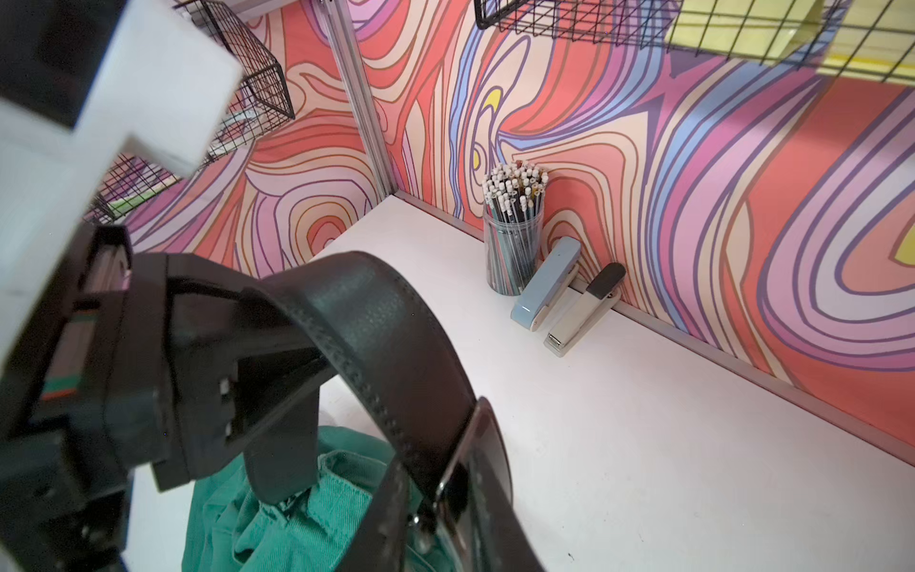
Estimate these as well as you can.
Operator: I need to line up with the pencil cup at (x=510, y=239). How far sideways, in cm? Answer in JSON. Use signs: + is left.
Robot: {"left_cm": -9.3}
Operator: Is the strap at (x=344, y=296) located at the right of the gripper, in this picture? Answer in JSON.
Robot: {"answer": false}
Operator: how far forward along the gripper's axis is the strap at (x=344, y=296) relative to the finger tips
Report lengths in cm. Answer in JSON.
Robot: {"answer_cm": 1.9}
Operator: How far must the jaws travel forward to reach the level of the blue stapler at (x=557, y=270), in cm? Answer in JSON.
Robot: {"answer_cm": 38.5}
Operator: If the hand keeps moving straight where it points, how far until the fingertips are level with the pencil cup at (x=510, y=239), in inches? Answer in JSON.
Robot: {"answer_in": 14.7}
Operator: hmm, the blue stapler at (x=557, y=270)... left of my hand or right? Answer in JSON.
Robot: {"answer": "right"}
